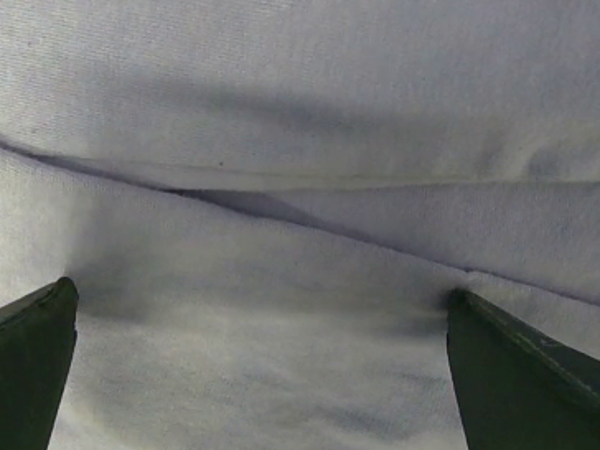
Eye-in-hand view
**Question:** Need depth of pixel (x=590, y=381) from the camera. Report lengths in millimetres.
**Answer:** 92

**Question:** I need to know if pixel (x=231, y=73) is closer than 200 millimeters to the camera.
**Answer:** yes

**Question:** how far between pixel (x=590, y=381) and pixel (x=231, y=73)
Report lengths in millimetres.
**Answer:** 85

